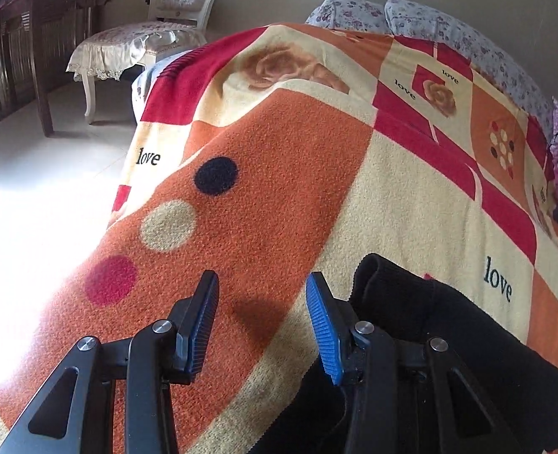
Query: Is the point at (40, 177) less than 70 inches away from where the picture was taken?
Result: yep
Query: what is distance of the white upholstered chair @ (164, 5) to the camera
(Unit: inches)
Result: Approximately 33.1 inches.
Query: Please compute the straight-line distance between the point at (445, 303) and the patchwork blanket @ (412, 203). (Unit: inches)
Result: It comes to 3.5 inches.
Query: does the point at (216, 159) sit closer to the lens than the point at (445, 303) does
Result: nope
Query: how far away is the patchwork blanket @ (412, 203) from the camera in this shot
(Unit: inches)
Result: Approximately 7.6 inches.
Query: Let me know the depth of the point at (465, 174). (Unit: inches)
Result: About 8.5 inches from the camera.
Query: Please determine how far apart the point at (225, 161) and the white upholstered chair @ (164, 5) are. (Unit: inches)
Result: About 53.3 inches, straight-line.
